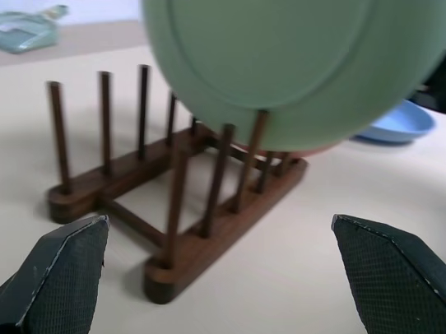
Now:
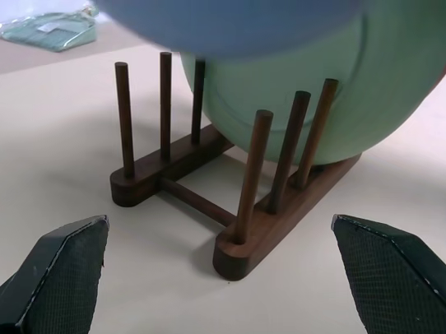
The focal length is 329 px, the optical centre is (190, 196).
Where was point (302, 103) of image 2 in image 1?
[228, 135]
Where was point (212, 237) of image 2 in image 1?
[146, 259]
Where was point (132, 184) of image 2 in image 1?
[69, 201]
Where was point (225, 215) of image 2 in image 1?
[159, 236]
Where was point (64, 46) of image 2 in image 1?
[23, 48]
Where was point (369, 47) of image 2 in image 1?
[295, 83]
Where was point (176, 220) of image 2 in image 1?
[112, 239]
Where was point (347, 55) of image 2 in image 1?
[277, 89]
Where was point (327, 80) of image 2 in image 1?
[258, 110]
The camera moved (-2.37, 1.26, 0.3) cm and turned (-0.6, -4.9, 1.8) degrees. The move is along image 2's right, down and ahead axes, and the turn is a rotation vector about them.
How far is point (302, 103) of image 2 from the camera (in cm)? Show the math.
Same point in image 1: (228, 135)
Lens distortion: small
With the camera's turn undone = (228, 135) rotated by (0.6, 4.9, -1.8) degrees = (255, 129)
Disparity in x = 255 - 302 = -47 px
Pixels from centre = 255 - 190 = 65 px
Depth = (focal length * move right - pixels from centre * move ahead) / disparity = (329 * (-2.37) - 65 * 0.3) / (-47) = (-779.73 - 19.5) / (-47) = -799.23 / (-47) = 17.0 cm
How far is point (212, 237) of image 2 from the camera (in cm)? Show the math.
Same point in image 1: (146, 259)
Lens distortion: small
With the camera's turn undone = (146, 259) rotated by (0.6, 4.9, -1.8) degrees = (176, 256)
Disparity in x = 176 - 212 = -36 px
Pixels from centre = 176 - 190 = -14 px
Depth = (focal length * move right - pixels from centre * move ahead) / disparity = (329 * (-2.37) - (-14) * 0.3) / (-36) = (-779.73 - (-4.2)) / (-36) = -775.53 / (-36) = 21.5 cm
